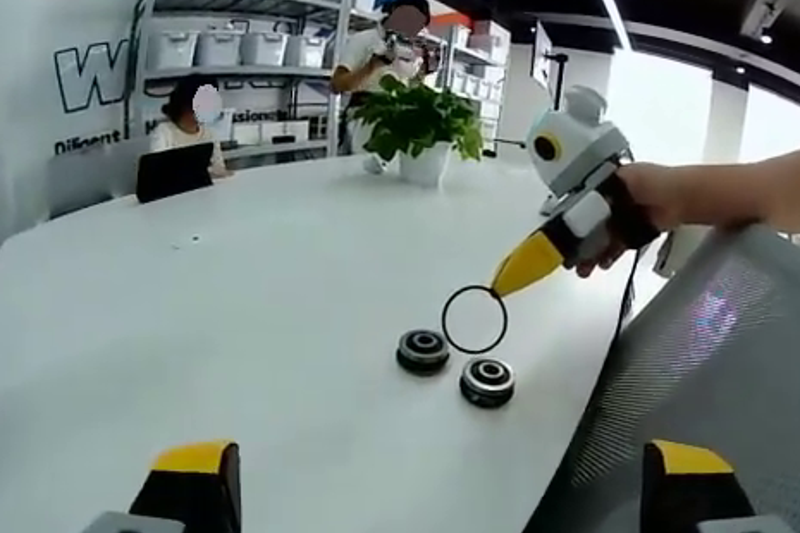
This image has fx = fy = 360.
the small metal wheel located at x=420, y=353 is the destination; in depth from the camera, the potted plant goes closer
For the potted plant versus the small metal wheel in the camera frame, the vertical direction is up.
